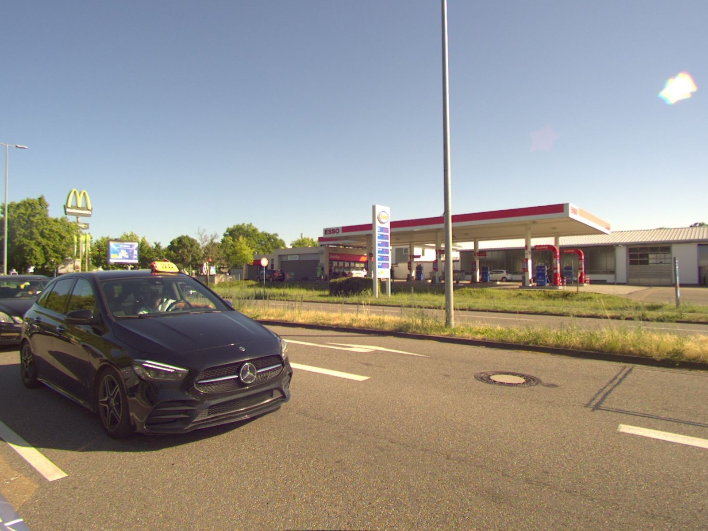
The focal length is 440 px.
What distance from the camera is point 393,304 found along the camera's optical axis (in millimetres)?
25651

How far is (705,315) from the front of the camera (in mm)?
17655

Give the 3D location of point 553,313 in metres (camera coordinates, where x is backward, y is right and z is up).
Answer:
(-19.96, 8.72, -2.06)

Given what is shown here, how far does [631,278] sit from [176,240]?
63.4 m

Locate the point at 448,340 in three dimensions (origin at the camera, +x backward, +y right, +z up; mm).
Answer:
(-9156, 1928, -1501)

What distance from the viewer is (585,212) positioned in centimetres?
3553

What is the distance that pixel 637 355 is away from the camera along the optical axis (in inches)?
283

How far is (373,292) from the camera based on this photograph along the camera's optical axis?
31.2m

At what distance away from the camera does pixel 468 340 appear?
8.96 meters

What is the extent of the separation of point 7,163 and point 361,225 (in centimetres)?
2830

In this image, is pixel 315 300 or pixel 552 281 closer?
pixel 315 300

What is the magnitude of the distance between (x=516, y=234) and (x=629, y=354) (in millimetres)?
39161

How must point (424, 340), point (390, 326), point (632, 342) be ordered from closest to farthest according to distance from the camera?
point (632, 342) → point (424, 340) → point (390, 326)

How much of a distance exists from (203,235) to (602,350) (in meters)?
43.2

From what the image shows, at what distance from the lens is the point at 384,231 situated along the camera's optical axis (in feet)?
105

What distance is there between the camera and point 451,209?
997cm

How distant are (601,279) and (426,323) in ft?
159

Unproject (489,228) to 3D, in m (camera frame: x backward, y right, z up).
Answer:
(-38.51, 11.53, 3.06)

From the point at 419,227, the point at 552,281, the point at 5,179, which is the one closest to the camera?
the point at 5,179

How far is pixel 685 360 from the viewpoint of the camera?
6.92 metres

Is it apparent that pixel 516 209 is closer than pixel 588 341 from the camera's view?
No

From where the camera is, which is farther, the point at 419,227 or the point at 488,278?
the point at 488,278

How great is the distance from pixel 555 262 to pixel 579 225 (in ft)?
20.4
